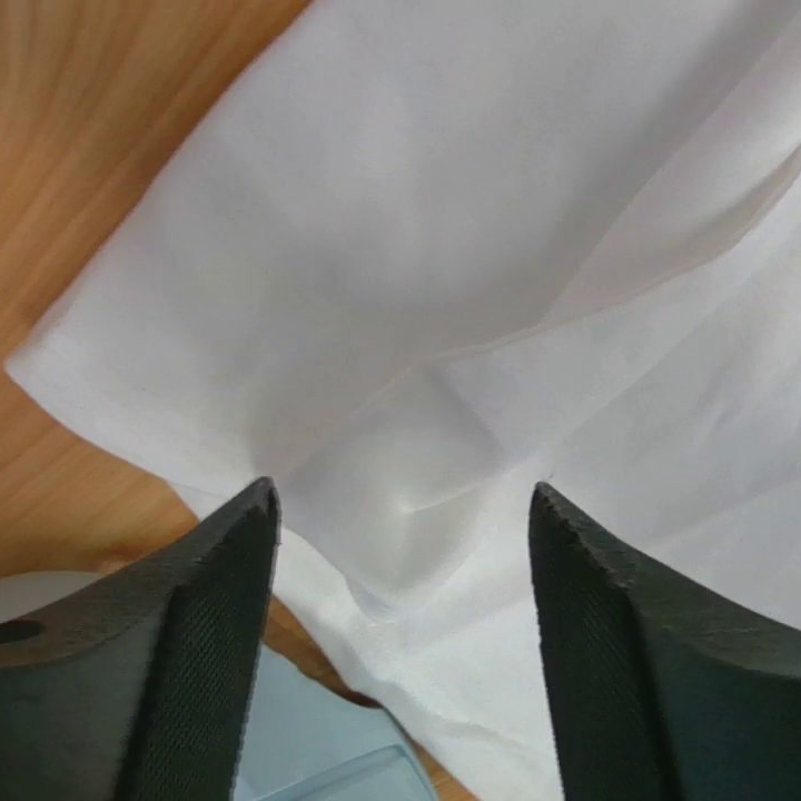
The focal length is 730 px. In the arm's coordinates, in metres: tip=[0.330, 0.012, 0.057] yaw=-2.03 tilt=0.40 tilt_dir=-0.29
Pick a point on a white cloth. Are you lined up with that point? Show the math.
White cloth: pixel (649, 251)
Where the gripper would land: (414, 409)
Offset right in the picture: about 0.054 m
Offset up in the picture: about 0.040 m
Picture right, in the arm's axes = (cos(yaw), sin(yaw)) = (cos(-2.03), sin(-2.03)) = (-0.443, -0.896)
Picture up, in the arm's axes = (-sin(yaw), cos(yaw)) = (0.896, -0.443)
Move = offset right * picture right + offset up * picture up = 0.054 * (-0.443, -0.896) + 0.040 * (0.896, -0.443) = (0.012, -0.066) m
New position = tip + move = (0.330, 0.012) + (0.012, -0.066) = (0.342, -0.054) m
Length of the move = sqrt(0.012^2 + (-0.066)^2) = 0.067 m
Lined up (within 0.02 m)? 0.067 >= 0.02, so no
